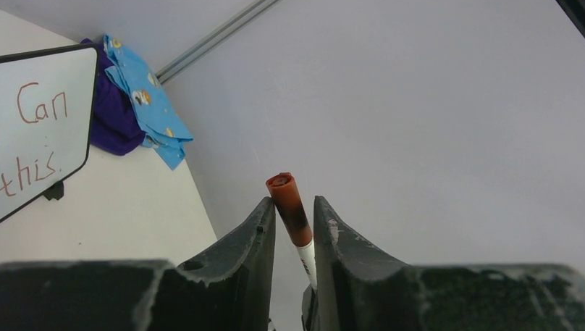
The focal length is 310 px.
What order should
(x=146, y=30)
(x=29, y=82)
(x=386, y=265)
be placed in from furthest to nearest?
(x=146, y=30), (x=29, y=82), (x=386, y=265)

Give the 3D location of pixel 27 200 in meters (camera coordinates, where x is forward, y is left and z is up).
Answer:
(0.422, 0.355, -0.048)

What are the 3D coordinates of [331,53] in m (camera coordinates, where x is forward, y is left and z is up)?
(0.796, -0.101, 0.285)

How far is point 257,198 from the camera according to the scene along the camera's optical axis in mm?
846

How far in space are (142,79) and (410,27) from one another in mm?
667

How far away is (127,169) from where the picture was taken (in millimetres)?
643

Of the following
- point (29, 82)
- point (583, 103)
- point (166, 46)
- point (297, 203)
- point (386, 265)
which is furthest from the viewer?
point (166, 46)

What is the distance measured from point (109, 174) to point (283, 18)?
1.907 ft

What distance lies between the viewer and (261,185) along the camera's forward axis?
843 mm

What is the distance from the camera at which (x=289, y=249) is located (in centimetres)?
81.3

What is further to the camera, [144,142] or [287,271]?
[287,271]

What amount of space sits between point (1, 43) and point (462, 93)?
89.2 cm

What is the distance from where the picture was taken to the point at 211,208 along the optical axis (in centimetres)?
84.9

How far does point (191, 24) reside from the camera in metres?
0.827

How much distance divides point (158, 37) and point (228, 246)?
88.0 centimetres

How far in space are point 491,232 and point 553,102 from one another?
0.299 m

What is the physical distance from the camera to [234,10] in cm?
84.8

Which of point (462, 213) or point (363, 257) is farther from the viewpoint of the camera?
point (462, 213)

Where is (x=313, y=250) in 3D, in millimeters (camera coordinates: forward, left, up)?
(156, -10, -42)

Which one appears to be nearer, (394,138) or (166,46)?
(394,138)

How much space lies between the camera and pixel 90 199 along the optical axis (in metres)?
0.539

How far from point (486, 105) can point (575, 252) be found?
0.346 metres

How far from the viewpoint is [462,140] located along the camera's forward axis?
27.17 inches
